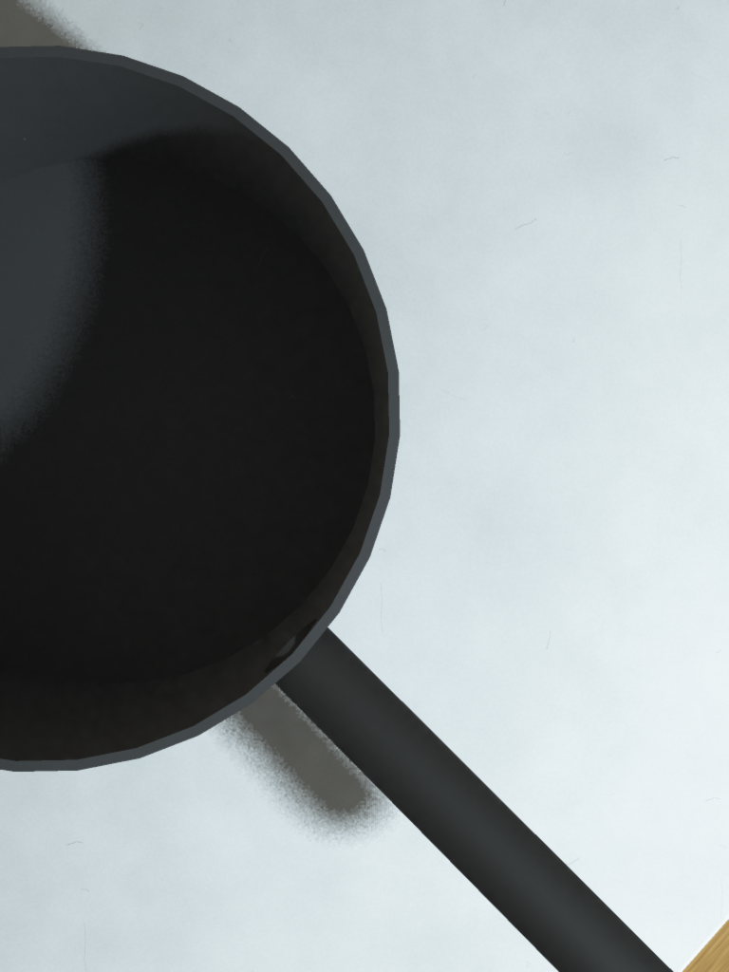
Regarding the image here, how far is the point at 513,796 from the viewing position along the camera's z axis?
0.489 metres

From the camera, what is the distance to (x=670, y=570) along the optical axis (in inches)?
19.18

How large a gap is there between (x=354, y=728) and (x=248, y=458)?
0.466 feet

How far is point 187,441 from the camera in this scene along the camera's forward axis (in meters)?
0.482

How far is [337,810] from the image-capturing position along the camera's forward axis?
489mm

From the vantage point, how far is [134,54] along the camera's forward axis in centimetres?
48.4

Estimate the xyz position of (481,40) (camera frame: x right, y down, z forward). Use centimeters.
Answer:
(4.2, -16.0, 48.4)

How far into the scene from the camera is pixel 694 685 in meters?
0.488

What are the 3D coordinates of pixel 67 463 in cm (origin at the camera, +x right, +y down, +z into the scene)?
(-10.6, -0.8, 48.2)

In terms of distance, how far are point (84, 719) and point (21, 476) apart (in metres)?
0.102

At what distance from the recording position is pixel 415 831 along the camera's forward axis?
0.489m

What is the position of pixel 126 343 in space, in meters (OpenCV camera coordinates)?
(-0.085, -0.051, 0.482)

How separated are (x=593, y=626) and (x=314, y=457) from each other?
4.64 inches

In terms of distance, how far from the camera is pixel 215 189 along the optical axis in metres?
0.480

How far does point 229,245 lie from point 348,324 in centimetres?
5.1

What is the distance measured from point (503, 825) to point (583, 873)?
0.142 meters

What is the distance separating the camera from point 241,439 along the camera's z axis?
482 mm

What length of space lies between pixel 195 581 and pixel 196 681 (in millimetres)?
42
